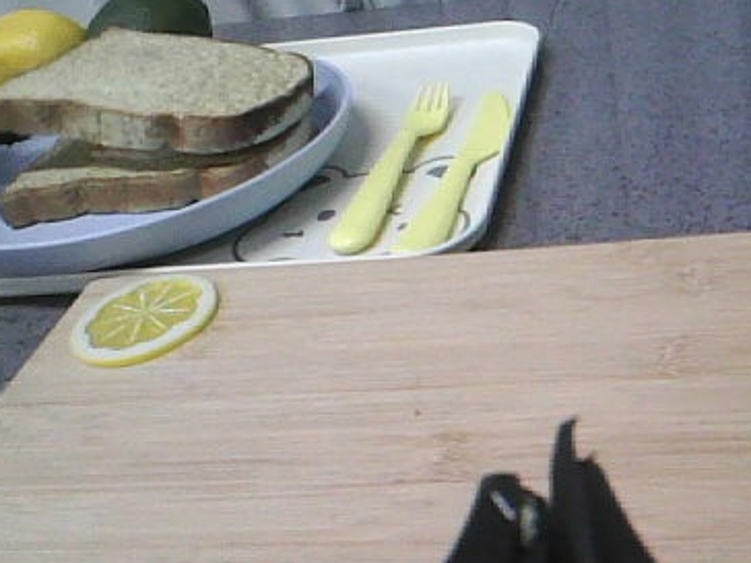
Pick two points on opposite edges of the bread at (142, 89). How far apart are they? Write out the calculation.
Actual size ≈ 14.6 cm
Edges: (18, 76), (307, 108)
Apparent size = sqrt((307 - 18)^2 + (108 - 76)^2) = 291 px
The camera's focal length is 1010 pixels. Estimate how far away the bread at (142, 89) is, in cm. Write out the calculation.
Depth = focal length * actual size / apparent size = 1010 * 14.6 / 291 = 50.7 cm
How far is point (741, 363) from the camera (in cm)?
33.9
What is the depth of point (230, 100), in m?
0.49
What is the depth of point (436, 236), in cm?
45.6
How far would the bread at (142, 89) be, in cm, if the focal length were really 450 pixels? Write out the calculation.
Depth = focal length * actual size / apparent size = 450 * 14.6 / 291 = 22.6 cm
